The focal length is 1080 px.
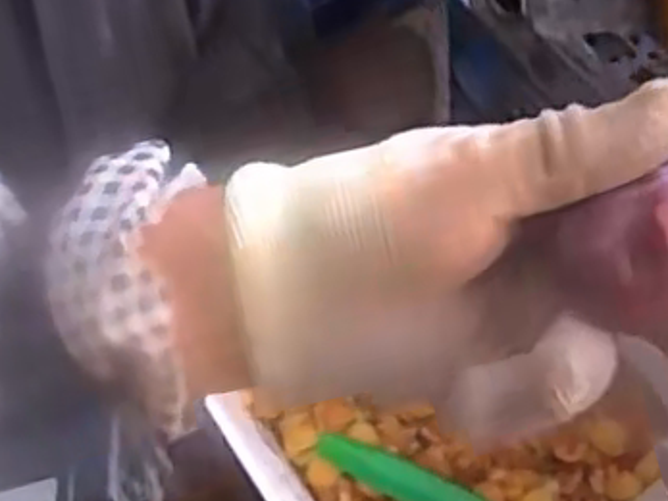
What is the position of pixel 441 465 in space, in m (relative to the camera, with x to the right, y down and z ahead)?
(0.063, 0.123, 0.630)

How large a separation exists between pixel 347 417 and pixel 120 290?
0.39 metres

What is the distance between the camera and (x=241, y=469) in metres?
0.56

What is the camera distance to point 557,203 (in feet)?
0.93

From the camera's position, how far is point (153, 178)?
11.51 inches

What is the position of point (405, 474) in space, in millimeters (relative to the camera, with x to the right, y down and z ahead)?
(41, 125, 617)

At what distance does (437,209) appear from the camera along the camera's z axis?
27.9 centimetres

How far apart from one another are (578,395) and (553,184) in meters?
0.06

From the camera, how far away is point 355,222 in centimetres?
28.5

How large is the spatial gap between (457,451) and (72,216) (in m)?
0.39

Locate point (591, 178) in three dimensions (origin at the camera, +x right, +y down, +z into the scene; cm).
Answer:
(6.8, -1.9, 27.8)

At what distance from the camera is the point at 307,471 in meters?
0.62

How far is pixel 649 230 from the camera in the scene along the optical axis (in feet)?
0.90

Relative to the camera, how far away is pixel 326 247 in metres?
0.29

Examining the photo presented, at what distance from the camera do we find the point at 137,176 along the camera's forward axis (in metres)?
0.29
